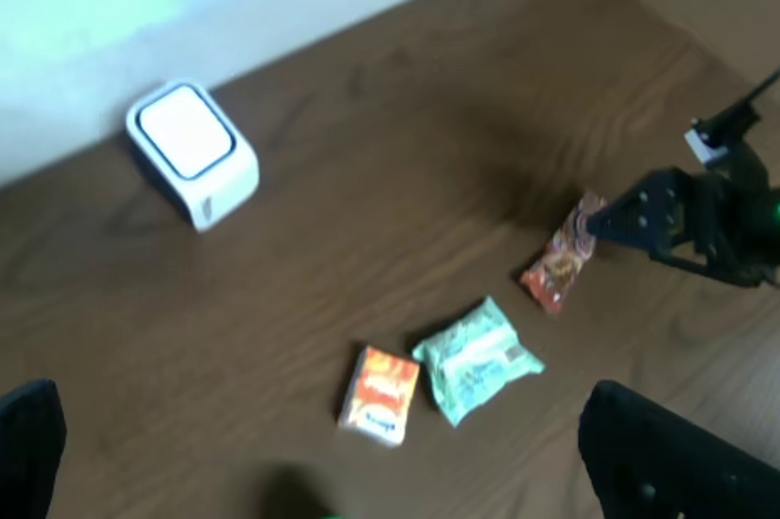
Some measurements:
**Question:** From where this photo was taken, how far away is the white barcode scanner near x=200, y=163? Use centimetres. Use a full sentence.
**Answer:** The white barcode scanner near x=200, y=163 has a depth from the camera of 52.5 cm.

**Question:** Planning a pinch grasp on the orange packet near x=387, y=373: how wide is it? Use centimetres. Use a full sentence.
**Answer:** The orange packet near x=387, y=373 has a width of 5.5 cm.

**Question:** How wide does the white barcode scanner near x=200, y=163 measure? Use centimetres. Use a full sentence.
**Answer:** The span of the white barcode scanner near x=200, y=163 from edge to edge is 9.3 cm.

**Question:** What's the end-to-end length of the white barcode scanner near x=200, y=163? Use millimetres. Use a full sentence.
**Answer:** The span of the white barcode scanner near x=200, y=163 along its longest direction is 138 mm.

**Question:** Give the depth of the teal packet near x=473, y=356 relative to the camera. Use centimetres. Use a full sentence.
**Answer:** The estimated depth of the teal packet near x=473, y=356 from the camera is 51.6 cm.

